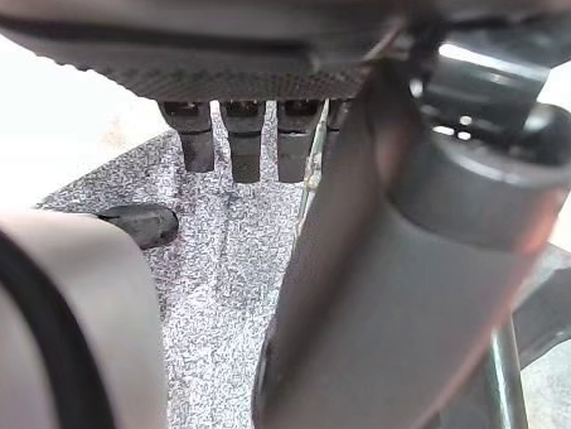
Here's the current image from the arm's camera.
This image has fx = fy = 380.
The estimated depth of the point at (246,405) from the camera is 0.614 m.
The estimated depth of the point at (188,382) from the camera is 0.583 m.
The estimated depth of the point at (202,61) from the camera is 0.060 m.
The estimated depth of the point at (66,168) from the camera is 0.517 m.
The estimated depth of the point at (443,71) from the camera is 0.051 m.
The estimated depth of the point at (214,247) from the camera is 0.590 m.
